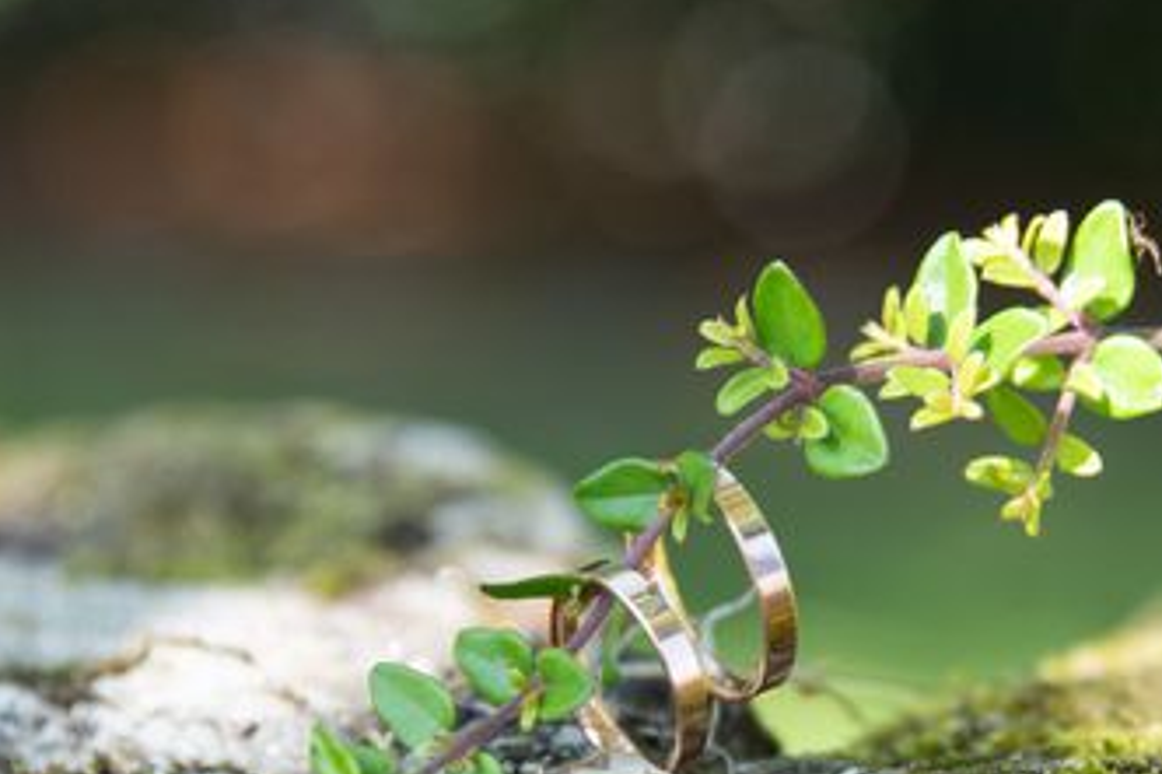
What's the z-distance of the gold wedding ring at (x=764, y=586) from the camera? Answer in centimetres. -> It's roughly 30.6cm from the lens.
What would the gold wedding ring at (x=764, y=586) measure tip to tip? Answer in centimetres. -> About 2.0cm, I think.
